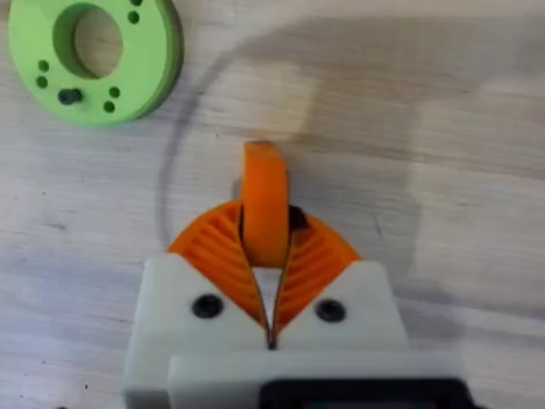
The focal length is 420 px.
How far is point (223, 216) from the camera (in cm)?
18.1
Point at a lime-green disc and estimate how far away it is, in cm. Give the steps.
Location: (115, 98)
Edges: (14, 62), (181, 62)
Size in the image = 181 - 14 = 167 px
True size ≈ 8.9 cm
Depth = focal length · true size / size in the image = 420 · 8.9 / 167 = 22.4 cm
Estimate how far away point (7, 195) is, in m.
0.263
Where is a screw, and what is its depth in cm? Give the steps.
Location: (208, 306)
Edges: (192, 306), (223, 306)
Size in the image = 223 - 192 = 31 px
True size ≈ 1.0 cm
Depth = focal length · true size / size in the image = 420 · 1.0 / 31 = 13.5 cm
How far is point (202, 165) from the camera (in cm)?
25.1
